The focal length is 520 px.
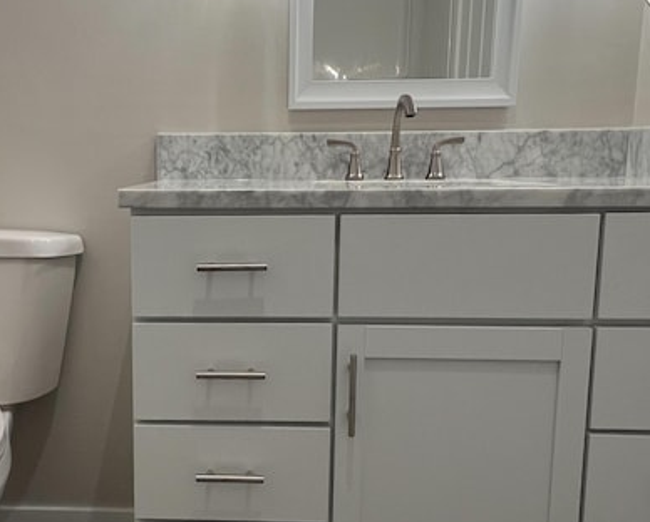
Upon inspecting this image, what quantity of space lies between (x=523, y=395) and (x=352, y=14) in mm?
890

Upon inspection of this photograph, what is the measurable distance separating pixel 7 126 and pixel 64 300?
442mm

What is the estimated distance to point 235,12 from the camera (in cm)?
116

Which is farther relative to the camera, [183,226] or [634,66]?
[634,66]

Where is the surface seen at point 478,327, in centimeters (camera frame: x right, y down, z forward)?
(23, 10, 85)

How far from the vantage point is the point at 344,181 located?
121cm

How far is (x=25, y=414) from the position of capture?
1.28 metres

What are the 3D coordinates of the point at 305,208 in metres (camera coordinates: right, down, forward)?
(-0.03, -0.08, 0.80)

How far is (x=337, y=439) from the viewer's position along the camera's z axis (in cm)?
86

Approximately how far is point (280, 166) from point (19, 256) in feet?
2.00

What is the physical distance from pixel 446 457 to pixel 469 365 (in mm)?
156

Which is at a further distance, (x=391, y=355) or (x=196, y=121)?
(x=196, y=121)

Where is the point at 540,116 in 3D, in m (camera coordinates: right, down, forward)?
(0.50, -0.35, 1.26)

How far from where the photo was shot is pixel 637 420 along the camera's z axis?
2.87ft

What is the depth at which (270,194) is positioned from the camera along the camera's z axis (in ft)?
2.58

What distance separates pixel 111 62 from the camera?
1.15 meters

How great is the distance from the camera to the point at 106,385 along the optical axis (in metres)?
1.28

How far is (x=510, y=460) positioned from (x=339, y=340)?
334 millimetres

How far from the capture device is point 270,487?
867 mm

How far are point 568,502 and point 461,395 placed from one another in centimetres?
24

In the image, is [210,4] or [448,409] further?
[210,4]
